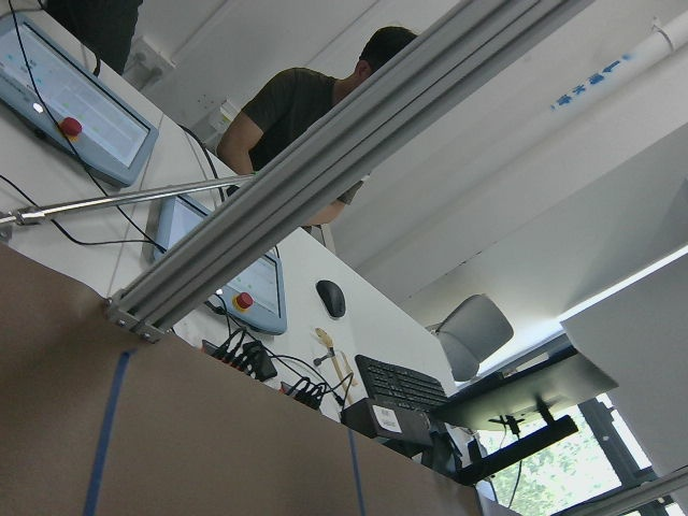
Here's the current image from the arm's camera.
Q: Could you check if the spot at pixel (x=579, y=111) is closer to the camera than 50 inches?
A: no
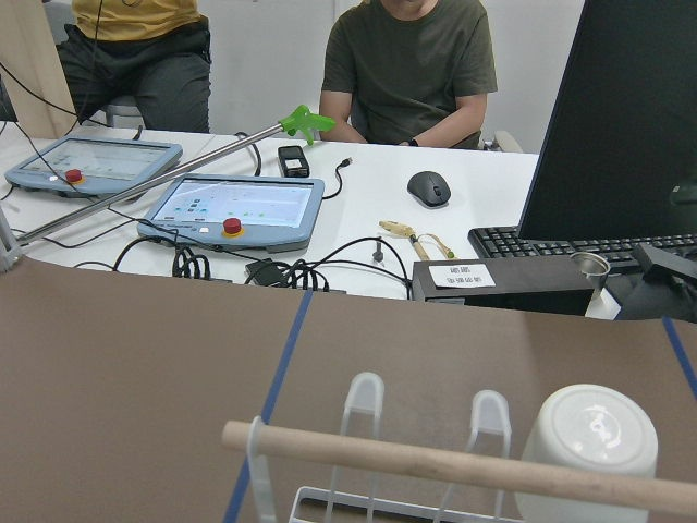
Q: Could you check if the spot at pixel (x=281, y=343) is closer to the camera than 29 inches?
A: yes
